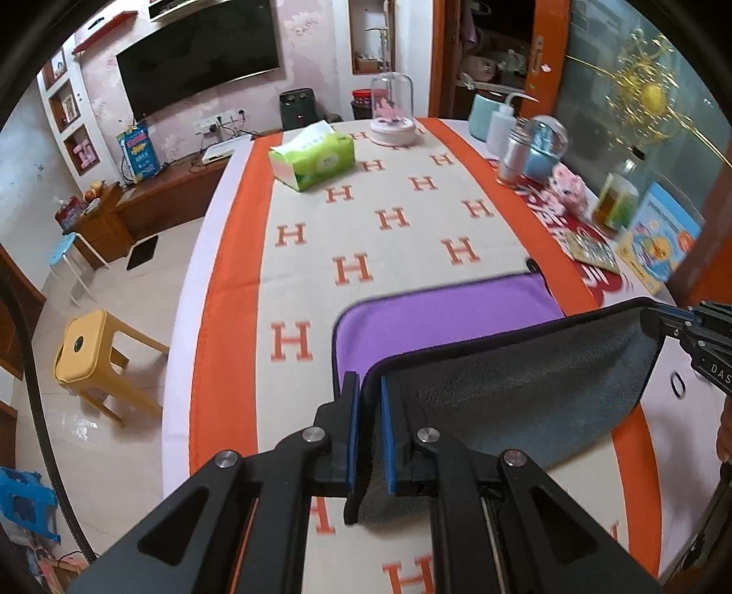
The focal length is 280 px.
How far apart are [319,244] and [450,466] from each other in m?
0.351

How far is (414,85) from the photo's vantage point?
4.505ft

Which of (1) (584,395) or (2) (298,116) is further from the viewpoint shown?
(2) (298,116)

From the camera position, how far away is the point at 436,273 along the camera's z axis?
0.341 meters

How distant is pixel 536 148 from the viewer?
432 mm

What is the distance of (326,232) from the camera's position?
389 millimetres

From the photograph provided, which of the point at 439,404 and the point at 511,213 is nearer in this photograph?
the point at 439,404

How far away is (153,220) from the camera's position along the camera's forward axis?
1.550 meters

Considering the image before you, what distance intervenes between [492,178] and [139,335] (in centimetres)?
134.1

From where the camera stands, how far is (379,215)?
16.03 inches

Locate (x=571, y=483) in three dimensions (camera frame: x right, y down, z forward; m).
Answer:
(0.211, 0.178, 0.186)

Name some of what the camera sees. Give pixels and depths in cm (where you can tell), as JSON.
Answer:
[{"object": "glass dome", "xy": [393, 107]}, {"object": "green tissue box", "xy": [314, 157], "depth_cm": 42.5}]

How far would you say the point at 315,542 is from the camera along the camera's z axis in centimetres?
18.1

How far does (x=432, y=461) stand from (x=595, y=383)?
171mm

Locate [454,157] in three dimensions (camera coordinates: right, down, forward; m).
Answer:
(0.193, -0.327, 0.522)

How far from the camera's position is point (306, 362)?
281 millimetres

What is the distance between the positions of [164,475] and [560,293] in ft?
1.759

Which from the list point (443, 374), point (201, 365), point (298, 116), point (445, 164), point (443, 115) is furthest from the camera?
point (298, 116)
